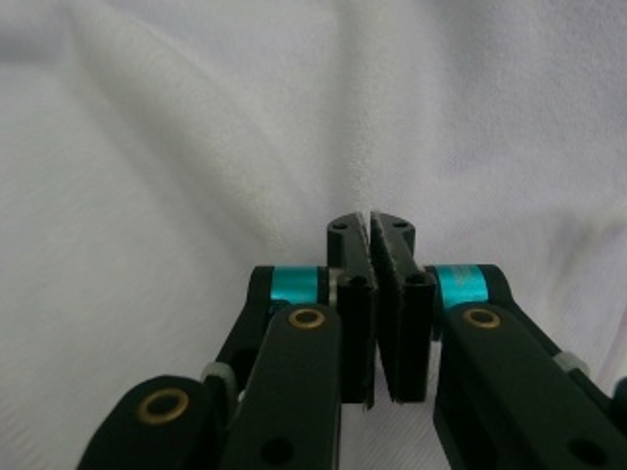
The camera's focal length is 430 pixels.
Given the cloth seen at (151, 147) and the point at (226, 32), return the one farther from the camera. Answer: point at (226, 32)
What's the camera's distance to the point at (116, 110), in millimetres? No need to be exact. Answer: 180
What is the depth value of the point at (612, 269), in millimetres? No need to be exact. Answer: 141
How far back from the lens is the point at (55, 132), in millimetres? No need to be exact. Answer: 182
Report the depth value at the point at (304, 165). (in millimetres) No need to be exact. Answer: 159
